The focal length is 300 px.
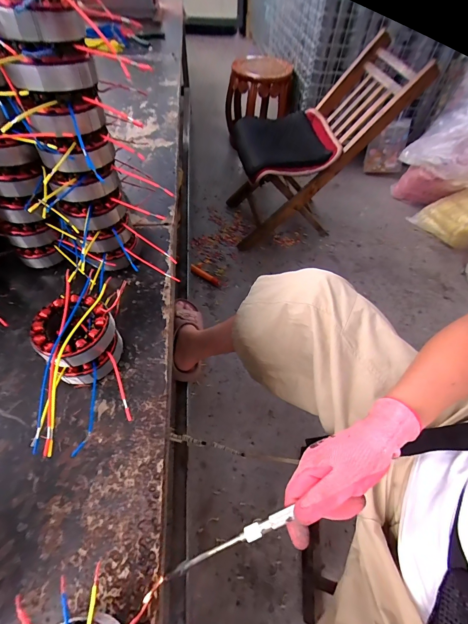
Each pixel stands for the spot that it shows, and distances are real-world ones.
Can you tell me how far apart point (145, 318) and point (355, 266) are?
1.021m

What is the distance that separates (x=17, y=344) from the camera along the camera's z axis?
412 mm

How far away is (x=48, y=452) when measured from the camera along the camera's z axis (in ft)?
0.951

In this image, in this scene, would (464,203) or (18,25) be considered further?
(464,203)

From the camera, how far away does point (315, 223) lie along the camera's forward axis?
47.06 inches

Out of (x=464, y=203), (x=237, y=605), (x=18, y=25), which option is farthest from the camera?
(x=464, y=203)

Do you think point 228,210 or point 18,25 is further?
point 228,210

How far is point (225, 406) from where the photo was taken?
2.995 ft

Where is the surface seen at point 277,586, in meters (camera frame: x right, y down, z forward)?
(0.101, 0.640, 0.690)

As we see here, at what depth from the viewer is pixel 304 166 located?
0.955m

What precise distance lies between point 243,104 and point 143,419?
5.520ft

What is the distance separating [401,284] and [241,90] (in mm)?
1184

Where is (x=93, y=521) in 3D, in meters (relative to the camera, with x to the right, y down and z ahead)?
(-0.142, 0.212, 0.300)

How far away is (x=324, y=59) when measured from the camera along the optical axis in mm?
1189

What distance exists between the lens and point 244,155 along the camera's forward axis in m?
1.116

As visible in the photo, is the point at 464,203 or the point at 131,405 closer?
the point at 131,405

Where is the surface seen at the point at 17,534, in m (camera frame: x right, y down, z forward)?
(-0.214, 0.220, 0.293)

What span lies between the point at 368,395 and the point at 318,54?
1.313 m

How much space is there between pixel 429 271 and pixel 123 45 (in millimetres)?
1450

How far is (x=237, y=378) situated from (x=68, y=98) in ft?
2.633

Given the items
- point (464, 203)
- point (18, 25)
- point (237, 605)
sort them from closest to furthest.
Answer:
point (18, 25) < point (237, 605) < point (464, 203)

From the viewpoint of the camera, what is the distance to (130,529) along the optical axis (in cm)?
29.7

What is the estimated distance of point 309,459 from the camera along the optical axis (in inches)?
11.40
